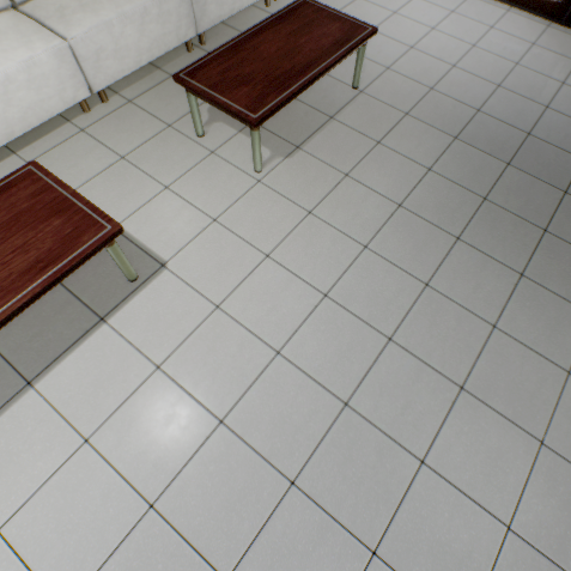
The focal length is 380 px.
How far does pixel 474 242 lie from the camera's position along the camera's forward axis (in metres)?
2.76

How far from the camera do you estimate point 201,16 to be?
11.9ft

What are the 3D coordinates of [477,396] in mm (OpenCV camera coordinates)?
(1138, 657, 2222)

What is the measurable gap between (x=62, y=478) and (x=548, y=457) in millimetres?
2589

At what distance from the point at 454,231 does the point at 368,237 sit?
2.19ft

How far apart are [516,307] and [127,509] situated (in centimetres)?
259

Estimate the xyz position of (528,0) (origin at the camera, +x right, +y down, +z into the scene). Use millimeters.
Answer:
(2865, -3358, 4266)

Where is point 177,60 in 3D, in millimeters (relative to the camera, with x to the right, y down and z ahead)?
(-1050, -2216, 3780)

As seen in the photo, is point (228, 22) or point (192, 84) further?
point (228, 22)

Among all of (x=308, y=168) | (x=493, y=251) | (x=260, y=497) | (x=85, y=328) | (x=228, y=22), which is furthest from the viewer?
(x=228, y=22)

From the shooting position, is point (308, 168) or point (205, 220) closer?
point (205, 220)

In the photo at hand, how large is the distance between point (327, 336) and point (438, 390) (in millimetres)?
732

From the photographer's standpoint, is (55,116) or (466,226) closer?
(466,226)

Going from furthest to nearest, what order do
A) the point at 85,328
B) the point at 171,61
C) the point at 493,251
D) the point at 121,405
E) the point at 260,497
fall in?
the point at 171,61 > the point at 493,251 > the point at 85,328 > the point at 121,405 > the point at 260,497

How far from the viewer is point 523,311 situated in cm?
249

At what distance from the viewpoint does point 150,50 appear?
3.43 m

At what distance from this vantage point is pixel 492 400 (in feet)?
7.26

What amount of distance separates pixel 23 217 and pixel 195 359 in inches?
48.1

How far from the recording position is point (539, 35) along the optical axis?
4.13 m

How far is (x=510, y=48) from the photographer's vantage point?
399 centimetres

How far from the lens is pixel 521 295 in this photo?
255 cm

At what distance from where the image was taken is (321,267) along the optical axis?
2647 mm

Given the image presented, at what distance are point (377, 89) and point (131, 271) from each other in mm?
2831
